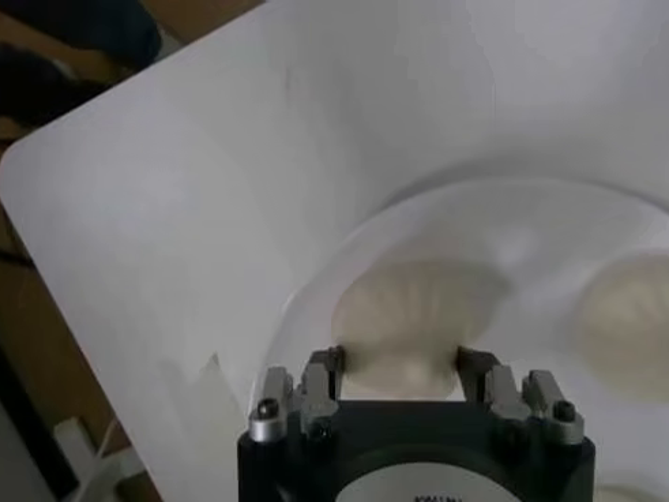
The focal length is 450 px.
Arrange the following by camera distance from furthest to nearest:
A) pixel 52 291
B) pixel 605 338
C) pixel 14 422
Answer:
pixel 14 422, pixel 52 291, pixel 605 338

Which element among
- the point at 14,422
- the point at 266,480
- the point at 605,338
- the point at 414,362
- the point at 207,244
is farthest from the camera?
the point at 14,422

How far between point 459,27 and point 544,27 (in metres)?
0.048

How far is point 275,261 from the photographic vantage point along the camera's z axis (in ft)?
0.956

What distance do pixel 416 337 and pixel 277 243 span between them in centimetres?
11.1

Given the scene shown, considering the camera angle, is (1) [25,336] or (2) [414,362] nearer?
(2) [414,362]

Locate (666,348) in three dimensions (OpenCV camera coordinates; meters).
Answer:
(0.192, 0.056, 0.238)

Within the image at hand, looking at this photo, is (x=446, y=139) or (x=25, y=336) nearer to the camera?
(x=446, y=139)

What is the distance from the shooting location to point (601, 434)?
0.866 ft

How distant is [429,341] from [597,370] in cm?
11.7

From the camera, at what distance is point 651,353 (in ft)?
0.791

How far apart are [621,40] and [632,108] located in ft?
0.127

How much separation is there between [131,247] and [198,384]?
0.333 ft

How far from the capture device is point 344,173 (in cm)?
27.6

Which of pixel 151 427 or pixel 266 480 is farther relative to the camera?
pixel 151 427

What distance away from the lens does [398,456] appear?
133mm

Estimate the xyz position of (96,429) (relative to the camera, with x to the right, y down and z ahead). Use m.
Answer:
(-0.607, 0.456, 1.202)

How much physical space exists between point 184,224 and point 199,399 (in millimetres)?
119

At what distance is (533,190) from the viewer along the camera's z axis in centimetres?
23.7

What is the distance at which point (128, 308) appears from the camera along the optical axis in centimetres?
31.5

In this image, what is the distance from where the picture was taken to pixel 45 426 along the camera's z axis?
1.217m

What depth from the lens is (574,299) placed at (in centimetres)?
25.2

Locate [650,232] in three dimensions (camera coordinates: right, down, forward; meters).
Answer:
(0.173, -0.010, 0.227)
